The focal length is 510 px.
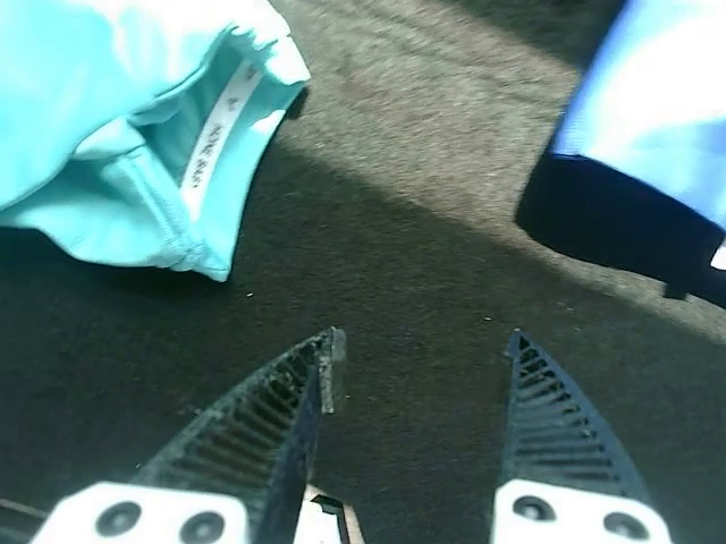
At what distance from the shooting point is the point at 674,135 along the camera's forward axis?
0.578ft

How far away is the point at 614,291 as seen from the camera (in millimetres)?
245

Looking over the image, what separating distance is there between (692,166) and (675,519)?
7.60 inches

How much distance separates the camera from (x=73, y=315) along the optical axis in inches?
9.37

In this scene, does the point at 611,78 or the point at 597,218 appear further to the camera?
the point at 597,218

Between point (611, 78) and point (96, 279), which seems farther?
point (96, 279)

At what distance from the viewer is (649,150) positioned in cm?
17.6

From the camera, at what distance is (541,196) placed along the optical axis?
0.24 m

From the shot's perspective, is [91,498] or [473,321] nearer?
[91,498]

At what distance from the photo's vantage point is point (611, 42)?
0.582ft

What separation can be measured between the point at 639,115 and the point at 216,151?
164 mm

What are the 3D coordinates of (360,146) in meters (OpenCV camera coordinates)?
(0.001, -0.053, 0.229)

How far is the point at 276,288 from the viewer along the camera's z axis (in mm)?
239

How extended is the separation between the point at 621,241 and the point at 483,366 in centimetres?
8.6

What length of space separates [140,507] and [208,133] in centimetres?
17.5

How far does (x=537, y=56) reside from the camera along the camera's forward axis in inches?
8.95

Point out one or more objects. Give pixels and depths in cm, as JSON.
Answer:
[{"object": "blue shirt", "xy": [658, 102], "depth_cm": 17.4}]

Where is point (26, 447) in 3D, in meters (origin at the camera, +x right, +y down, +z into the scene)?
(-0.159, 0.087, 0.248)
